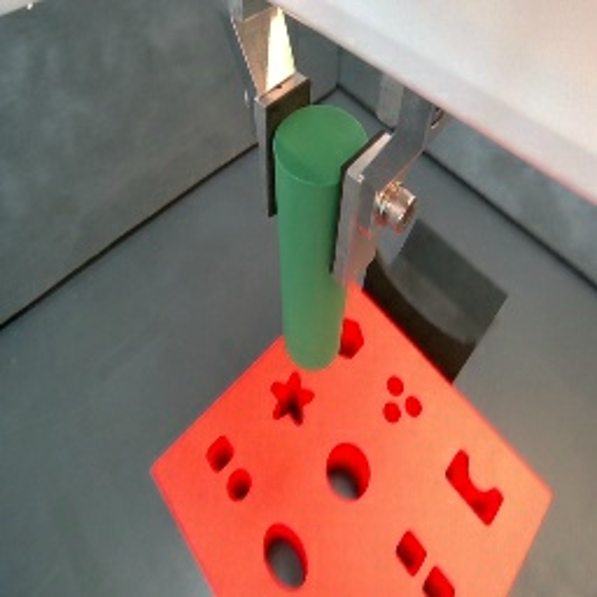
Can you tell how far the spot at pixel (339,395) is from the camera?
12.6 inches
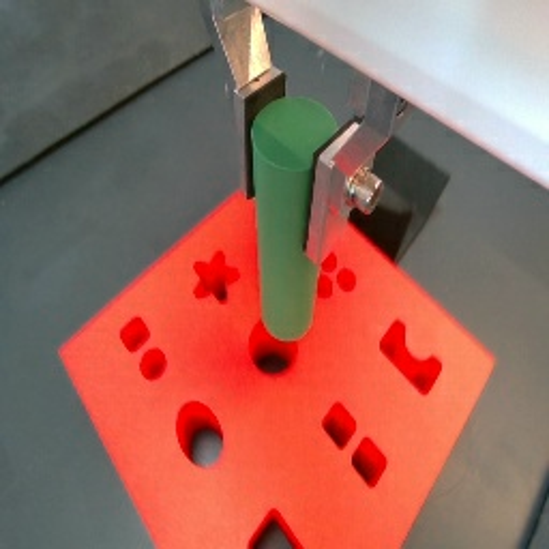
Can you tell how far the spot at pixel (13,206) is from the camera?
14.5 inches
